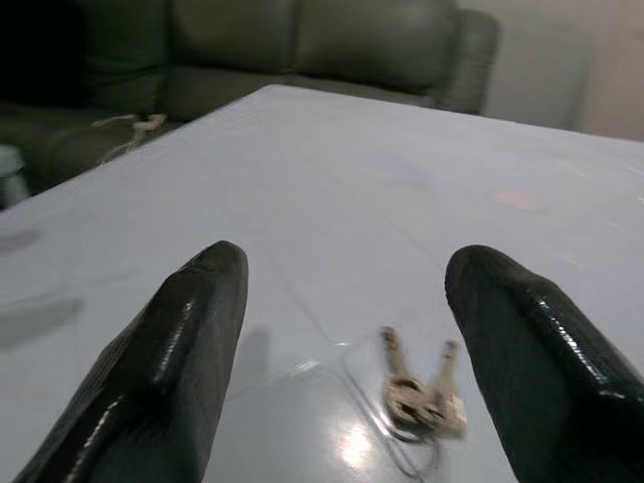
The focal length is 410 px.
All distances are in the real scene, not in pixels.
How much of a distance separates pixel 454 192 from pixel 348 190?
0.356 ft

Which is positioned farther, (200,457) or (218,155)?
(218,155)

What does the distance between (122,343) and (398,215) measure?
0.297 metres

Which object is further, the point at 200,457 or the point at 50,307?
the point at 50,307

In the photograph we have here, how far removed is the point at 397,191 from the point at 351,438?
265 millimetres

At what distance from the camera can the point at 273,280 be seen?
0.246 m

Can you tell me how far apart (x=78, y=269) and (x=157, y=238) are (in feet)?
0.166

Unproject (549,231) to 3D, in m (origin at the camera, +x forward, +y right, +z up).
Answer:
(0.352, 0.198, 0.005)

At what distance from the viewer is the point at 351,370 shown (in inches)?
7.53

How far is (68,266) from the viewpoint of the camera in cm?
23.3

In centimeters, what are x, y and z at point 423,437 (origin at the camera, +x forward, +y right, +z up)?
(16.5, 4.2, -8.0)

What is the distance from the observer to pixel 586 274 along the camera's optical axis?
0.971ft

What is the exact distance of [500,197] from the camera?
0.406 m

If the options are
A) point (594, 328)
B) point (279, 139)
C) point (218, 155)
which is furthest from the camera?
point (279, 139)

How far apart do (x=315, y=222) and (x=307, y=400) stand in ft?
0.529

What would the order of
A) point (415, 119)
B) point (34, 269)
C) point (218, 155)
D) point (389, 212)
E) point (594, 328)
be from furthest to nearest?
point (415, 119) → point (218, 155) → point (389, 212) → point (34, 269) → point (594, 328)

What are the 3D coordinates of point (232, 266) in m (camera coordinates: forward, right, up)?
(0.088, -0.019, -0.006)

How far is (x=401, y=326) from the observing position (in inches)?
8.75

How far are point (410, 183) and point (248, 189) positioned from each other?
0.534 feet

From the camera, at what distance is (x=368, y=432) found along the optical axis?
16.5 cm

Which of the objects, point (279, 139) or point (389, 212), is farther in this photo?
point (279, 139)

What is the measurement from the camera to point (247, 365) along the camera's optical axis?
0.188 meters

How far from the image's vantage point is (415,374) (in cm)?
19.3
